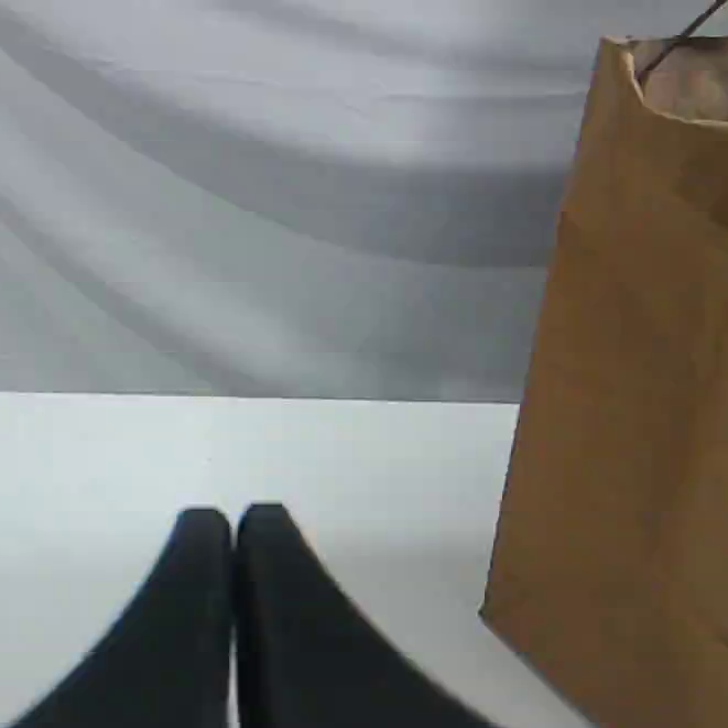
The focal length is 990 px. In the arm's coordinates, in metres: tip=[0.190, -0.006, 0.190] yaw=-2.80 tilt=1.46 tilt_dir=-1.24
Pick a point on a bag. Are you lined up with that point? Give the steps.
Bag: pixel (710, 596)
Spot straight below the gripper: below the image
Offset right in the image: about 0.181 m
Offset up in the image: about 0.175 m
Image right, in the arm's axes = (cos(yaw), sin(yaw)) = (cos(-2.80), sin(-2.80)) = (-0.942, -0.335)
Image up, in the arm's axes = (-sin(yaw), cos(yaw)) = (0.335, -0.942)
Move = offset right * image right + offset up * image up = 0.181 * (-0.942, -0.335) + 0.175 * (0.335, -0.942) = (-0.112, -0.225) m
Target = tip + move = (0.190, -0.006) + (-0.112, -0.225) = (0.078, -0.231) m
Length of the move = sqrt((-0.112)^2 + (-0.225)^2) = 0.251 m
Lined up (within 0.02 m)? 0.251 >= 0.02, so no
